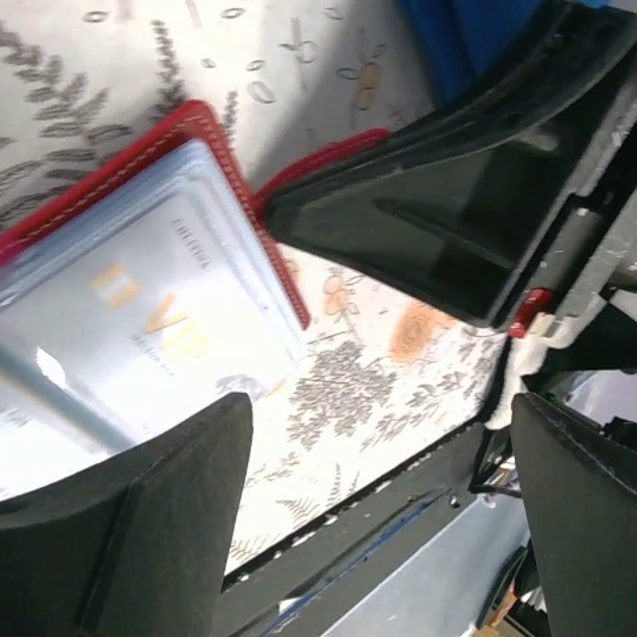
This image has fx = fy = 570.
Q1. left or right of the gripper, the red cover @ 191,122?
A1. left

Q2. How far is the red cover @ 191,122 from me, looking through this camera? A rough figure will do.
A2. 154 mm

